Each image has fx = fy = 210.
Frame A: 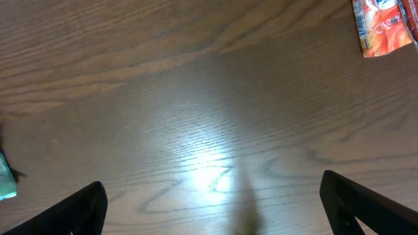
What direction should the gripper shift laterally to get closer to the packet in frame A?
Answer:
Right
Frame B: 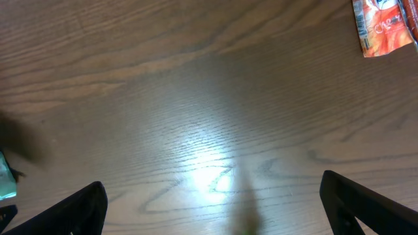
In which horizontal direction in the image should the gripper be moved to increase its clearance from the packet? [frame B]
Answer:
Left
